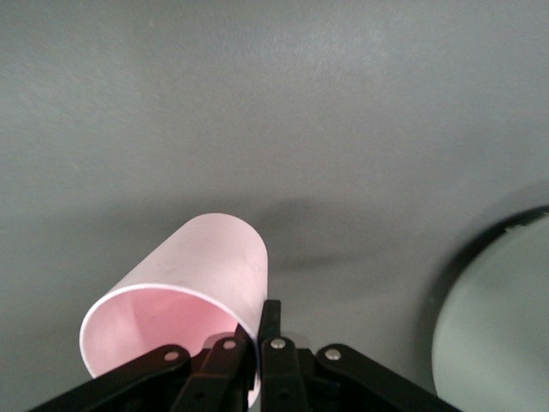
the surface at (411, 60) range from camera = 23.7 cm.
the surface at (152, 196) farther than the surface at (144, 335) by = 6.4 cm.
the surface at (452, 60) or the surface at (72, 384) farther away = The surface at (72, 384).
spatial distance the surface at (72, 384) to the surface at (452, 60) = 40.8 cm.
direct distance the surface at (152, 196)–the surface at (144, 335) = 10.5 cm.
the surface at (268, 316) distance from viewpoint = 14.3 cm.
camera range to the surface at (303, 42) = 23.0 cm.
